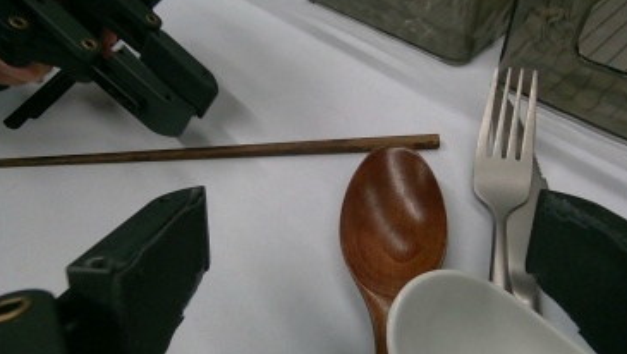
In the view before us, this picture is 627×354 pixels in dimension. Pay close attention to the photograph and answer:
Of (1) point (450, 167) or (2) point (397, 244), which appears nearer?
(2) point (397, 244)

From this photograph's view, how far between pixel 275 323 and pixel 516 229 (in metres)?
0.098

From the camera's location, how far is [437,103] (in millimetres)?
196

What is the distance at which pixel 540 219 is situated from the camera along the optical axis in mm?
82

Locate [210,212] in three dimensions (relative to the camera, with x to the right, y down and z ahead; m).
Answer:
(-0.047, 0.016, 0.173)

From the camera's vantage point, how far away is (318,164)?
0.182 m

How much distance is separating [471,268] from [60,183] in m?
0.205

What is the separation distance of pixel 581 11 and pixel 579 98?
4.0 centimetres

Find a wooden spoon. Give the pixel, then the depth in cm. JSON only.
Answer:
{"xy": [394, 219], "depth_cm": 14.0}

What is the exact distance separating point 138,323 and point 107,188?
0.155 metres

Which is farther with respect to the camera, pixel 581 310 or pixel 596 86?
pixel 596 86

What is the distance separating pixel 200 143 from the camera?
0.669ft

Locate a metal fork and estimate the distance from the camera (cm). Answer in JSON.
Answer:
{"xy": [502, 170], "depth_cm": 15.5}

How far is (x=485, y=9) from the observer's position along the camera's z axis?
7.73 inches

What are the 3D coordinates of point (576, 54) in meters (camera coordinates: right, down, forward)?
(0.115, -0.054, 0.158)

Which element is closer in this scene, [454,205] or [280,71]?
[454,205]

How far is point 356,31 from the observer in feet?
0.829

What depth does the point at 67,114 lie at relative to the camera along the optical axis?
0.787ft

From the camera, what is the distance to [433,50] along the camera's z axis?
0.218 meters

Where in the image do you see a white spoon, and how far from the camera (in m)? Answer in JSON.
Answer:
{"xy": [488, 334], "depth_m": 0.105}
